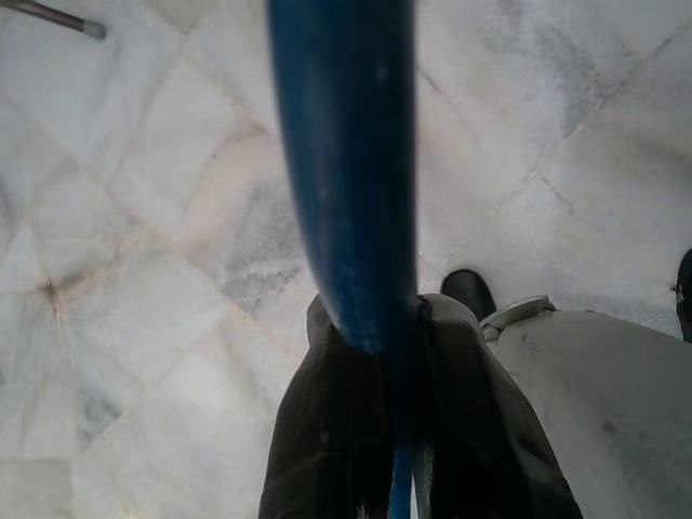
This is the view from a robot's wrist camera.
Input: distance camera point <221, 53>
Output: 70.3 centimeters.
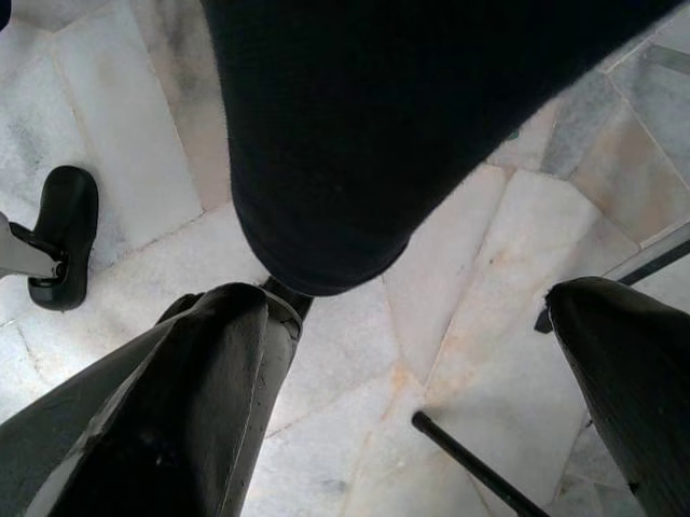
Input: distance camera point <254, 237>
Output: 15.5 centimeters.
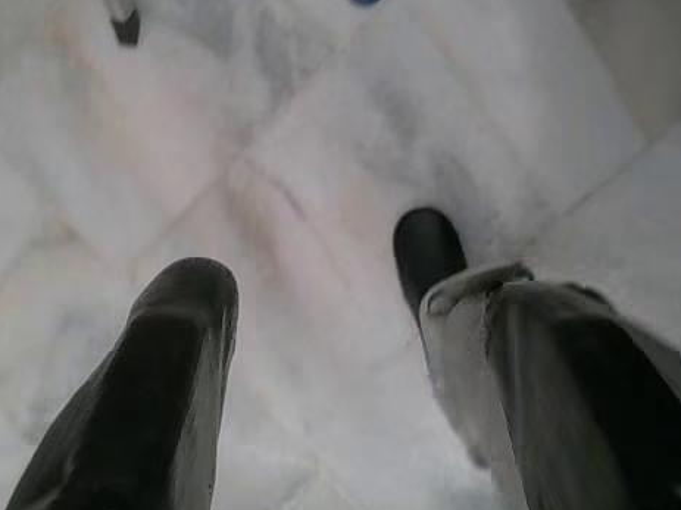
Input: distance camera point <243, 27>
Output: 63.6 centimeters.
